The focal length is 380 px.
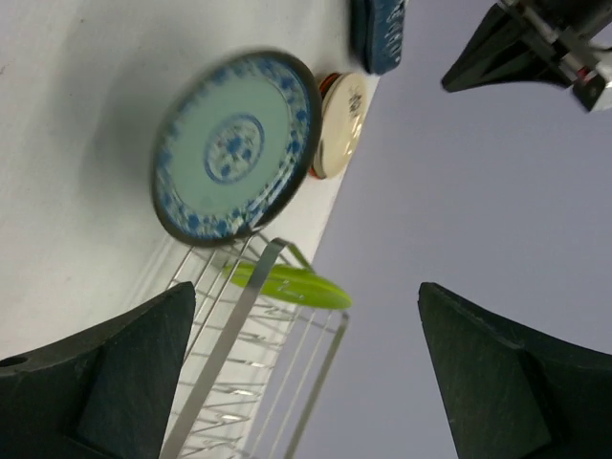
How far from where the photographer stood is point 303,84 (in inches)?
11.03

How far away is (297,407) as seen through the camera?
67.9 cm

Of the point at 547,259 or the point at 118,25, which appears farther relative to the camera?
the point at 547,259

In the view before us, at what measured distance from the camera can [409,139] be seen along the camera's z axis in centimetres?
71.4

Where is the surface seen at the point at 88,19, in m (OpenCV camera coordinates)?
(-0.132, -0.127, 0.222)

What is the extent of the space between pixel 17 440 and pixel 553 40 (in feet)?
1.32

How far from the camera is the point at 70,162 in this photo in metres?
0.24

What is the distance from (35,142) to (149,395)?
18.7 cm

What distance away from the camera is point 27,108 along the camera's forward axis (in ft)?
0.68

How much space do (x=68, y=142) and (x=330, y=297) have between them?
26.8 cm

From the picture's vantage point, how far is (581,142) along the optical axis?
0.62 meters

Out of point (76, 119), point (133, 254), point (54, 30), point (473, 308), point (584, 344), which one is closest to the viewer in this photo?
point (473, 308)

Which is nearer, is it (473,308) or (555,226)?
(473,308)

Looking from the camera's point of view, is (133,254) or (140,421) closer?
(140,421)

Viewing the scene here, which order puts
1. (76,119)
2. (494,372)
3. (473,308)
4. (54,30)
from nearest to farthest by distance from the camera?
1. (494,372)
2. (473,308)
3. (54,30)
4. (76,119)

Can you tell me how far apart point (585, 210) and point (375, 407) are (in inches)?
18.96

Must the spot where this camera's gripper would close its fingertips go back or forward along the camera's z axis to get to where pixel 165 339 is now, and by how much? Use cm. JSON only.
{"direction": "back", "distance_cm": 3.0}

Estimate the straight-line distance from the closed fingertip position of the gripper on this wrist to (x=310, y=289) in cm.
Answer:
23.7

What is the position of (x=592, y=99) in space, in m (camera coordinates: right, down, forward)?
(0.265, -0.124, 0.349)

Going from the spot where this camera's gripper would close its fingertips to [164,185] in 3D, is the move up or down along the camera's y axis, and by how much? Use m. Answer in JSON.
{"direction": "up", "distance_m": 0.053}

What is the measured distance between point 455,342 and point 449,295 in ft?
0.05

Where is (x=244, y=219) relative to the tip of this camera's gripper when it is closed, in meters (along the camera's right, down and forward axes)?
(-0.054, -0.034, 0.168)

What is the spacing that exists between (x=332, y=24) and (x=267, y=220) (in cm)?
32.1

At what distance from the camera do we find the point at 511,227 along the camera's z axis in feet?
2.08

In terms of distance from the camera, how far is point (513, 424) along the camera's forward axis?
82mm

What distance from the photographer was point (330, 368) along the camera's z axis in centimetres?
69.3

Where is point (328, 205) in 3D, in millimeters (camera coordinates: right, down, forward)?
(34, -51, 711)
